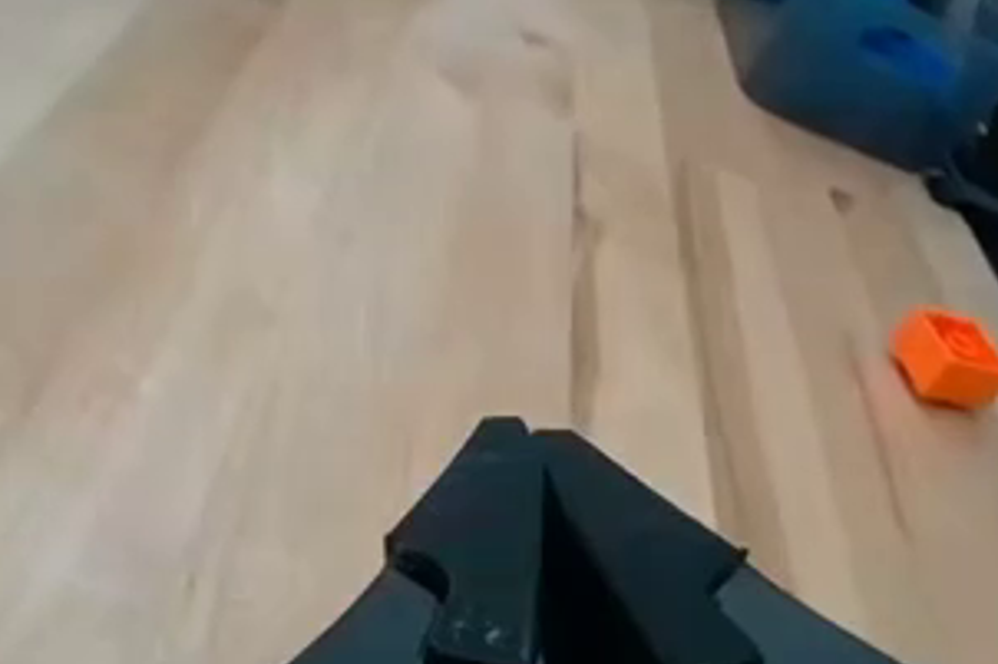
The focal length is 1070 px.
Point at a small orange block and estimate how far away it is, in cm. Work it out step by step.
Position in the image: (953, 361)
Opposite edges: (912, 313), (983, 404)
Size in the image = √((983 - 912)² + (404 - 313)²) = 115 px
True size ≈ 4.5 cm
Depth = focal length · true size / size in the image = 1070 · 4.5 / 115 = 41.9 cm
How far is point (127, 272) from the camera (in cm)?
30.8
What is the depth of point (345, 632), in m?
0.065
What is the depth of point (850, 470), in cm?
36.4
